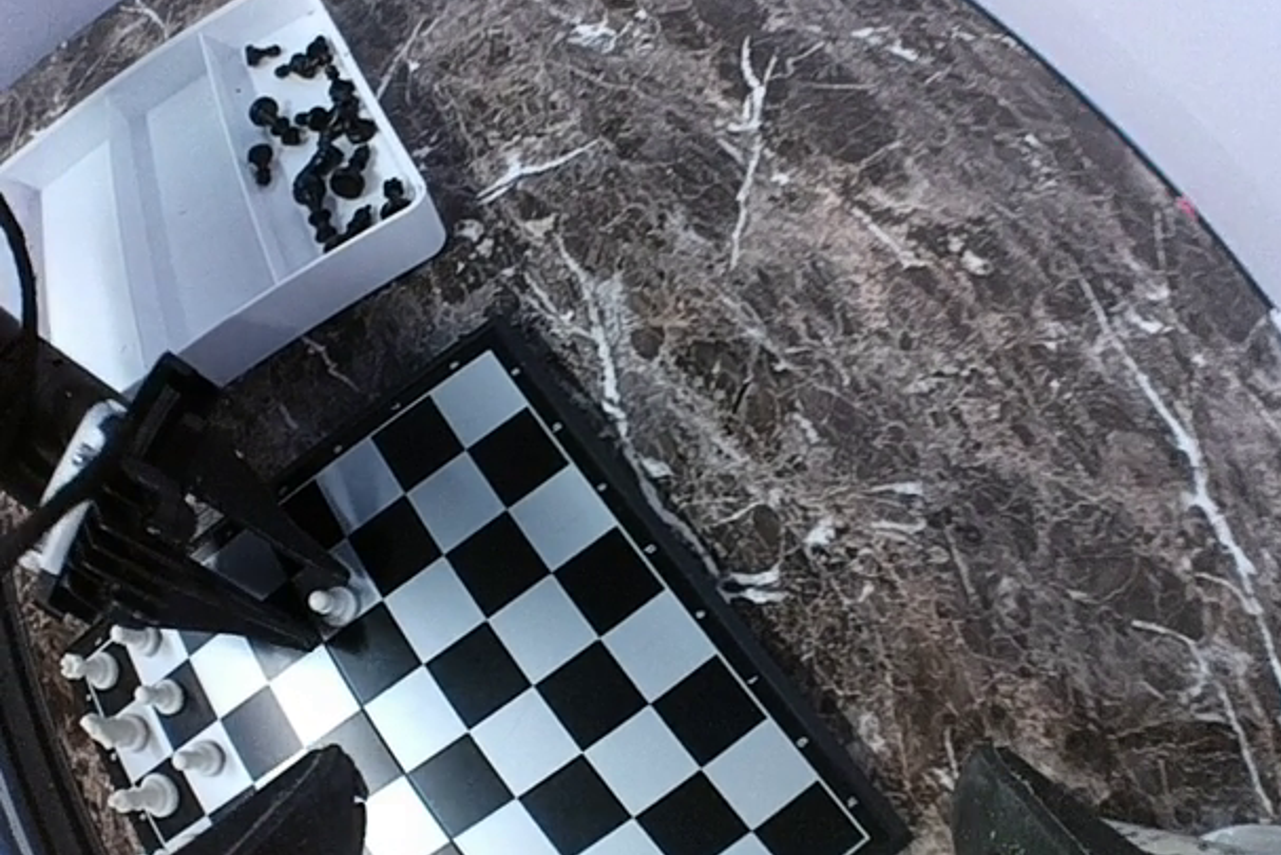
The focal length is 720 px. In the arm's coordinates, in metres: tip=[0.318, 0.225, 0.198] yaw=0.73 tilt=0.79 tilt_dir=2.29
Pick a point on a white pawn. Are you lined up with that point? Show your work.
White pawn: at (96, 670)
Spot straight below the gripper: (656, 731)
Gap right in the picture ≈ -0.254 m
Gap up in the picture ≈ 0.002 m
Picture right, in the arm's axes = (cos(yaw), sin(yaw)) = (cos(0.73), sin(0.73)) = (0.745, 0.667)
Picture up, in the arm's axes = (-sin(yaw), cos(yaw)) = (-0.667, 0.745)
Move = gap right × picture right + gap up × picture up = -0.254 × (0.745, 0.667) + 0.002 × (-0.667, 0.745) = (-0.191, -0.168) m
New position = tip + move = (0.318, 0.225) + (-0.191, -0.168) = (0.127, 0.057) m
Distance to move = √((-0.191)² + (-0.168)²) = 0.254 m
Lined up (within 0.02 m)? 0.254 ≥ 0.02, so no
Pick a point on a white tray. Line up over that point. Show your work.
White tray: at (165, 252)
Spot straight below the gripper: (656, 731)
Gap right in the picture ≈ -0.285 m
Gap up in the picture ≈ 0.236 m
Picture right, in the arm's axes = (cos(yaw), sin(yaw)) = (cos(0.73), sin(0.73)) = (0.745, 0.667)
Picture up, in the arm's axes = (-sin(yaw), cos(yaw)) = (-0.667, 0.745)
Move = gap right × picture right + gap up × picture up = -0.285 × (0.745, 0.667) + 0.236 × (-0.667, 0.745) = (-0.370, -0.014) m
New position = tip + move = (0.318, 0.225) + (-0.370, -0.014) = (-0.052, 0.211) m
Distance to move = √((-0.370)² + (-0.014)²) = 0.370 m
Lined up before the move (within 0.02 m)? 0.370 ≥ 0.02, so no
